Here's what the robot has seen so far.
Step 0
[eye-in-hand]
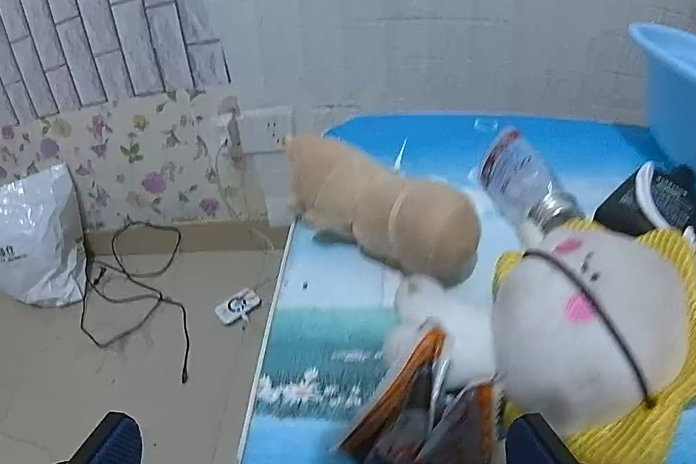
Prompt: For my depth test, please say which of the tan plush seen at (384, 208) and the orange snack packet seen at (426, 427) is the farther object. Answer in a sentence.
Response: I think the tan plush.

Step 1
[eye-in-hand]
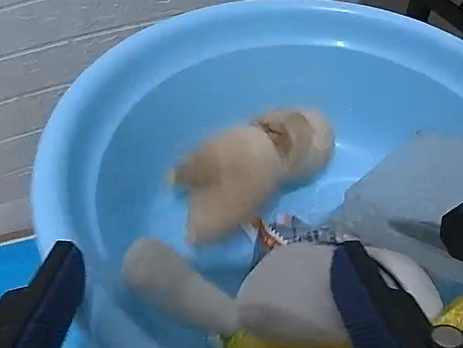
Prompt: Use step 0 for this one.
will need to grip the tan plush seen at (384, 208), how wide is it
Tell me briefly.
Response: 0.043 m

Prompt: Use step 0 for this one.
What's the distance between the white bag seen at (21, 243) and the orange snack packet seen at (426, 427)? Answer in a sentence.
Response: I get 1.127 m.

